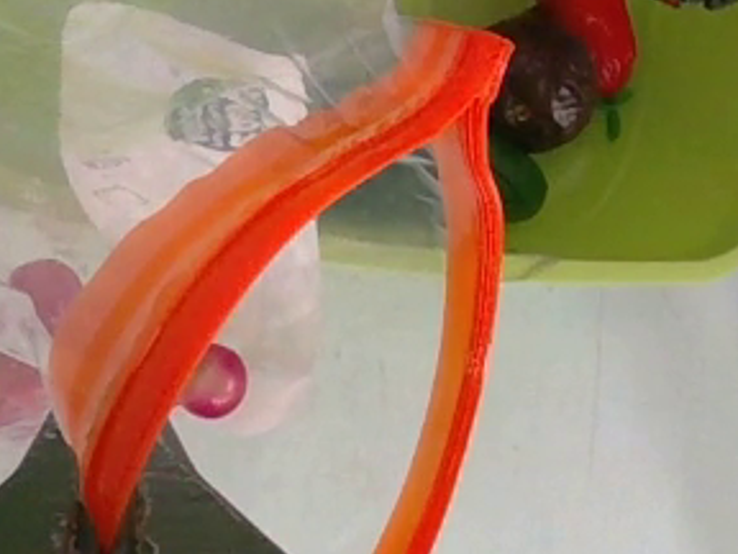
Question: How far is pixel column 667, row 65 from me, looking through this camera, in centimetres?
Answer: 48.4 cm or so.

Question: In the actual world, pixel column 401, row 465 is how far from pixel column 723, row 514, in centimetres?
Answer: roughly 19.5 cm

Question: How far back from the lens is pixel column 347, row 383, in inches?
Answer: About 16.7 in from the camera.

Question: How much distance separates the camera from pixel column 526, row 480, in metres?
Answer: Pixel column 526, row 480 sits about 0.485 m away.

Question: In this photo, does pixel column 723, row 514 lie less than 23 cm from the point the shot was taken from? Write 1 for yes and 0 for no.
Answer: 0

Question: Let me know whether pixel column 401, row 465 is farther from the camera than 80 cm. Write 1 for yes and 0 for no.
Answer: 0

